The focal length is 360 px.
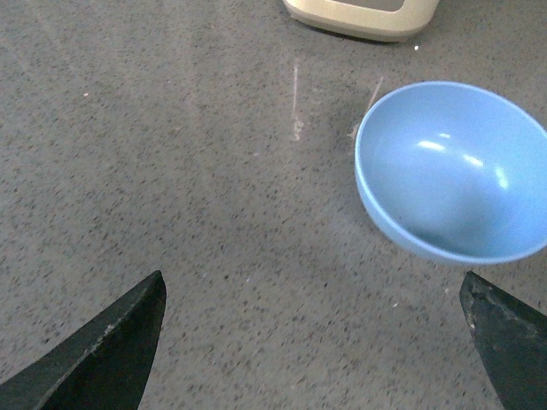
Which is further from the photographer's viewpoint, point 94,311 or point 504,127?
point 504,127

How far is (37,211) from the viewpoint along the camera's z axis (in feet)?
0.866

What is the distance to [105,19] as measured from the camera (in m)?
0.370

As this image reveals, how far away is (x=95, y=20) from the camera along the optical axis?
0.370m

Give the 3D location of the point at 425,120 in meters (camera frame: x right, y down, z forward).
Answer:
(0.117, -0.065, 0.270)

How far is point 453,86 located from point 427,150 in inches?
2.01

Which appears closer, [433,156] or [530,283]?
[530,283]

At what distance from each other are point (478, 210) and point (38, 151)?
350mm

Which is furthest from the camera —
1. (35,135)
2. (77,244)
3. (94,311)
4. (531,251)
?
(35,135)

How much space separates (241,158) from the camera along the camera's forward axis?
28.7 cm

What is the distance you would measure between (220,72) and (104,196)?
156 millimetres

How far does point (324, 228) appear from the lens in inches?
10.18

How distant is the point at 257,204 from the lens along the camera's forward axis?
268mm

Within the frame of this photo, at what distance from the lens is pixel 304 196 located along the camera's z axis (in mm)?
271

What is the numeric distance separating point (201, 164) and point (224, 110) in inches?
2.33

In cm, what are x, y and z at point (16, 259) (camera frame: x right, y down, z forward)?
(-18.0, 3.8, 24.6)

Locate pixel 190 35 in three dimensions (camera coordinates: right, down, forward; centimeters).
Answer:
(-8.4, -17.1, 35.8)

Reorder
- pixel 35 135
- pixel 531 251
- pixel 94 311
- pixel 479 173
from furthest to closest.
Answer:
pixel 35 135 > pixel 479 173 > pixel 94 311 > pixel 531 251

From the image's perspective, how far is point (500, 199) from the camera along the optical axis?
0.839 feet

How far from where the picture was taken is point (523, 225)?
0.225 metres

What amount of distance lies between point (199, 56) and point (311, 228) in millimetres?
209

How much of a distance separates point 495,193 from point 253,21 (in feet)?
0.925

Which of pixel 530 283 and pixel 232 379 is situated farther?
pixel 530 283
